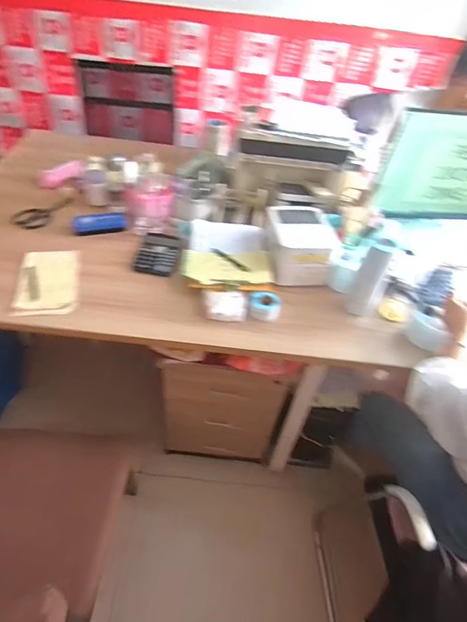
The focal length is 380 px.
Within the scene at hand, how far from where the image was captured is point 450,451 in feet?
2.608

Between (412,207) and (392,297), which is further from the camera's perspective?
(412,207)

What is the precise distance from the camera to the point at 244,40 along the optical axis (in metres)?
2.214

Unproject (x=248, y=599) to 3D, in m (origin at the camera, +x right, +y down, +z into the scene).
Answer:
(0.048, 0.944, 1.150)

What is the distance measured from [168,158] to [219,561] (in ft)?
4.784

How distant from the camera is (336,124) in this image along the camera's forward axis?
1277mm

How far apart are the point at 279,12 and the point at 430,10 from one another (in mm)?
752

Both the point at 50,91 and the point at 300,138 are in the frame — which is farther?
the point at 50,91

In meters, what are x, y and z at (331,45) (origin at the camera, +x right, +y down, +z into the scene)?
(0.521, -1.413, 2.200)

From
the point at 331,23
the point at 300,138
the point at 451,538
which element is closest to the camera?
the point at 451,538

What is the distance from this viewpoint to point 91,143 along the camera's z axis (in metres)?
1.579

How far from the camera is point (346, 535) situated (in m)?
1.140

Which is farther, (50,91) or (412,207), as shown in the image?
(50,91)

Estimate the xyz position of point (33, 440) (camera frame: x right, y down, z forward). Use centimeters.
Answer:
(-53.0, 34.6, 94.1)

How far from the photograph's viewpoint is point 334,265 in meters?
1.050

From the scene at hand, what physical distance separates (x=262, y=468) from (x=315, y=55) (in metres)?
2.190

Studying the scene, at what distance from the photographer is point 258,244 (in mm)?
1099

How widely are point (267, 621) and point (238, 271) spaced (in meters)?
1.085

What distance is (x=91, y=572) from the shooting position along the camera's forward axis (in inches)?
30.53

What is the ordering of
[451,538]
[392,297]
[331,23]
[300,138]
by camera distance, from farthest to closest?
[331,23], [300,138], [392,297], [451,538]

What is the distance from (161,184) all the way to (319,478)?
1095 mm

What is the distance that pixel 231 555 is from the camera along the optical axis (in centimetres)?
122.8
